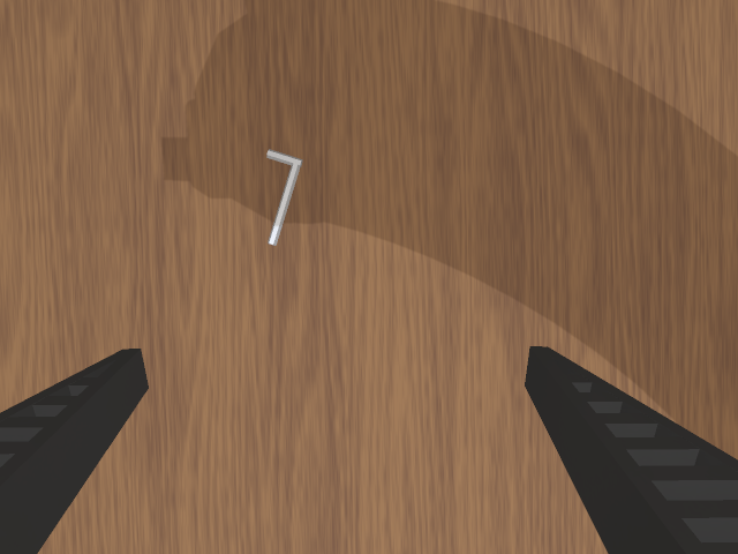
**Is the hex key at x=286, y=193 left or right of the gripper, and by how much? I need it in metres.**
left 0.040 metres

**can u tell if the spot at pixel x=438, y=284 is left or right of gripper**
right

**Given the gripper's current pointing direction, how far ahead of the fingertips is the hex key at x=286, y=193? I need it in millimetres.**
~181 millimetres

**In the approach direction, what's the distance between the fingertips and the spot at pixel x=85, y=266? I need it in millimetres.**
~170 millimetres

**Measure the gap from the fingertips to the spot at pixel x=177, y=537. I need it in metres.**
~0.250 metres

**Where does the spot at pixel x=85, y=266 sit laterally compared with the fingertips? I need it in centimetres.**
left 16.3 centimetres

